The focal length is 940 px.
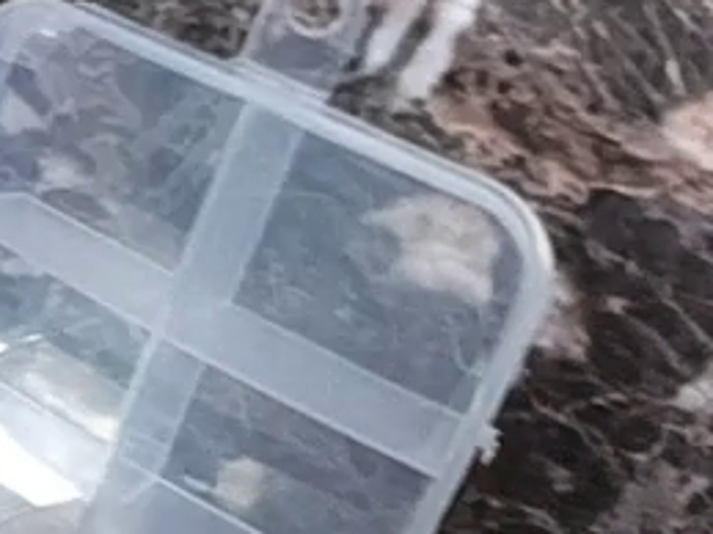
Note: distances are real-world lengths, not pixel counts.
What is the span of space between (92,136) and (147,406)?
34mm

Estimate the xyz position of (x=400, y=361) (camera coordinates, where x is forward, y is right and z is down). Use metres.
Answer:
(0.108, 0.005, 0.011)

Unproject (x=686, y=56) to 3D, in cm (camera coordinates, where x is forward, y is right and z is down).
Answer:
(9.7, 3.6, -2.2)

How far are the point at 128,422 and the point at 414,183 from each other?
4.7 centimetres

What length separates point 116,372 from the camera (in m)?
0.116

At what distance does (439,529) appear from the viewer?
10.9 centimetres

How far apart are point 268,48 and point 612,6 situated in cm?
4.0

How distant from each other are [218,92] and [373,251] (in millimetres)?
26

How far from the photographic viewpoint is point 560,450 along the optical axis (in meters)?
0.105

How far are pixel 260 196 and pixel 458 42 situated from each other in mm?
29

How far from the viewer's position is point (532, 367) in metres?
0.104

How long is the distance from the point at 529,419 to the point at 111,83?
6.4 cm

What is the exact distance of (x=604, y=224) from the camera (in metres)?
0.101

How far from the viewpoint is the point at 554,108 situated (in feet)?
0.330

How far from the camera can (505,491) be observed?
0.350ft

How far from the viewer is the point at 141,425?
11.6cm

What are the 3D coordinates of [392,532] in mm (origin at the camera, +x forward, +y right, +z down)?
(110, 4, 32)

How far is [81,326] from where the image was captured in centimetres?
11.6
